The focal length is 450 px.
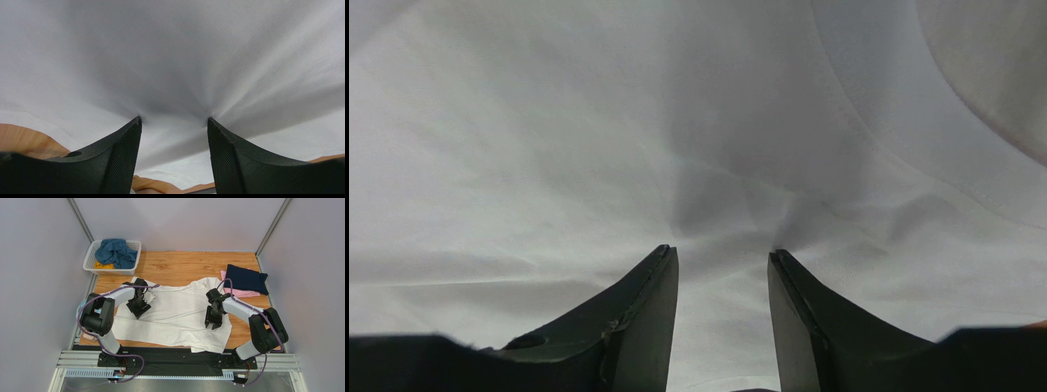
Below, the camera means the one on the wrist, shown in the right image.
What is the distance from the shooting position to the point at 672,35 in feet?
0.355

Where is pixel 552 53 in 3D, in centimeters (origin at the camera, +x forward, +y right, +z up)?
(11.8, -3.7, 3.7)

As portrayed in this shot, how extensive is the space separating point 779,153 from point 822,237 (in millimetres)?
38

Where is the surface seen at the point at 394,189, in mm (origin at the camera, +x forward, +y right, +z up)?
(164, -107, 2)

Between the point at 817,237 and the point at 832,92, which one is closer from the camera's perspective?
the point at 832,92

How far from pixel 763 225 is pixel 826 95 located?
0.173ft

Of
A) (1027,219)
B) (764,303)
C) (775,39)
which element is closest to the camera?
(775,39)

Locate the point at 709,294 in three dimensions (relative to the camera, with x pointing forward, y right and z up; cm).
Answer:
(18.0, 0.5, -4.0)

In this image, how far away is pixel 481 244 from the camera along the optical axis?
18.5 cm

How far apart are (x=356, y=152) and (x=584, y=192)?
0.074m

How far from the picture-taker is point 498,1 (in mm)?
109

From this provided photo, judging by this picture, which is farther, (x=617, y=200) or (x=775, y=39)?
(x=617, y=200)

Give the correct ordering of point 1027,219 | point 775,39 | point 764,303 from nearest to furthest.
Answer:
point 775,39
point 1027,219
point 764,303

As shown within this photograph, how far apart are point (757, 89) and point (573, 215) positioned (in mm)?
86

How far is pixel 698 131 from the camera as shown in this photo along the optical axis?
12.9cm

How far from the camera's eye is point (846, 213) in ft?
0.462

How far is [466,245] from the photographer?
187 mm

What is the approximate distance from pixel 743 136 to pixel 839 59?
0.033 m

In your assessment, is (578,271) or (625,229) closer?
(625,229)

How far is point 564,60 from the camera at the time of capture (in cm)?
11.9

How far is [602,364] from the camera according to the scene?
65 millimetres

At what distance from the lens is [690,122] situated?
127 mm
